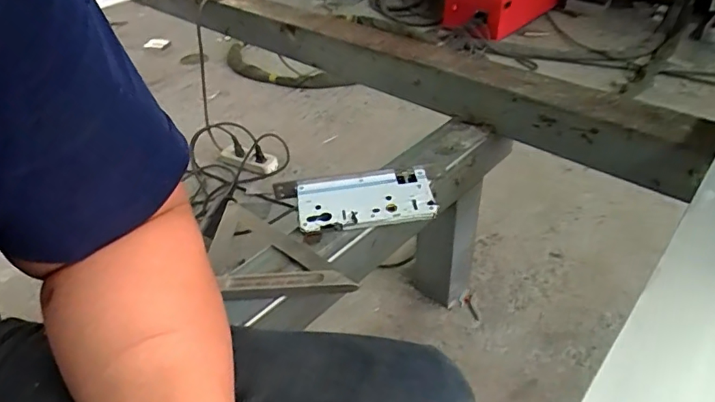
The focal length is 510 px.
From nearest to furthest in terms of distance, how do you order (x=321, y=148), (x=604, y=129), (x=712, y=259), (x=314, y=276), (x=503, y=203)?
1. (x=712, y=259)
2. (x=314, y=276)
3. (x=604, y=129)
4. (x=503, y=203)
5. (x=321, y=148)

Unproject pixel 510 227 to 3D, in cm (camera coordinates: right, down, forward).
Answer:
(34.9, 6.2, 116.6)

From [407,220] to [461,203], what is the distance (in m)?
0.209

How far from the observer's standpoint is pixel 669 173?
642 mm

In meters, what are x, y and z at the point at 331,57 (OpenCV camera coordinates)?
(-0.052, -0.285, 1.012)

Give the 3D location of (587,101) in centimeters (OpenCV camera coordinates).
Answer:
(32.3, -14.1, 71.9)

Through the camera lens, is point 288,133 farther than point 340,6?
No

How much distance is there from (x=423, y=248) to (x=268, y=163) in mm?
524

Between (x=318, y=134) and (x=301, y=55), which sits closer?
(x=301, y=55)

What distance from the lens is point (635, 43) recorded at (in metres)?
1.848

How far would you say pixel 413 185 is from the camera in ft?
2.258

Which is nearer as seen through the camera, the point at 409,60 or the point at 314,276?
the point at 314,276

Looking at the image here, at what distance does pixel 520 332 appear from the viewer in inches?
36.64

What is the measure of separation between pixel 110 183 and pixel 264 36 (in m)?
0.895

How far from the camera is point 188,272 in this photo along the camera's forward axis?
0.313 meters

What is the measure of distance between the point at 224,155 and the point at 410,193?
2.779ft

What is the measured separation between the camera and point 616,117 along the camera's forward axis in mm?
668

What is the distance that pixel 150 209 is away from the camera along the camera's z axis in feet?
1.056

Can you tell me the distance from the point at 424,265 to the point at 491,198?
28.7cm

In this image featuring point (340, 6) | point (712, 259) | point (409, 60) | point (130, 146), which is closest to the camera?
point (130, 146)

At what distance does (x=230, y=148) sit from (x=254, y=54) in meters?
0.926

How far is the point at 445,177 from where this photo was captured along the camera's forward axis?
29.58 inches

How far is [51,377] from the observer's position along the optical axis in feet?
1.016
